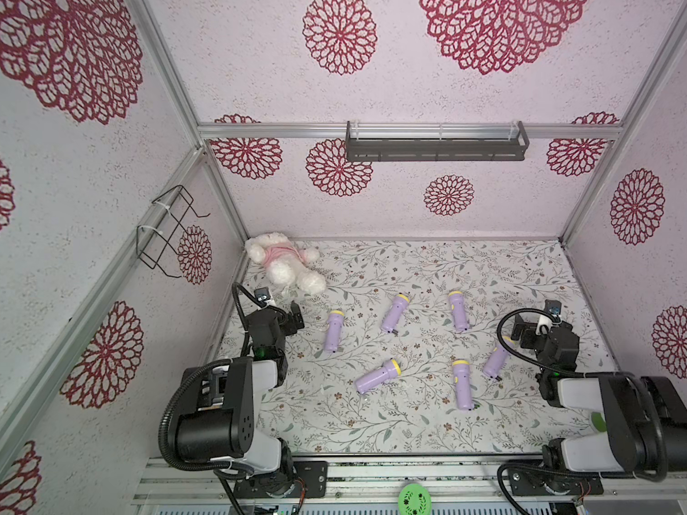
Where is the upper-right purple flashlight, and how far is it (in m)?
(456, 299), 1.045 m
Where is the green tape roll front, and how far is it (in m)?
(413, 498), 0.691 m
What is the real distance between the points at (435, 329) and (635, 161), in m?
0.73
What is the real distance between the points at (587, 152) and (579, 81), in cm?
22.9
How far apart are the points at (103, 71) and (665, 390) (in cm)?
111.6
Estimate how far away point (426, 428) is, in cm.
82.9
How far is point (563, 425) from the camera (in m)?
0.83
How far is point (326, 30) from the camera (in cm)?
77.3
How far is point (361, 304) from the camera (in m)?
1.06
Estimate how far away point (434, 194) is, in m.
1.14
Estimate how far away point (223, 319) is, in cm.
106.6
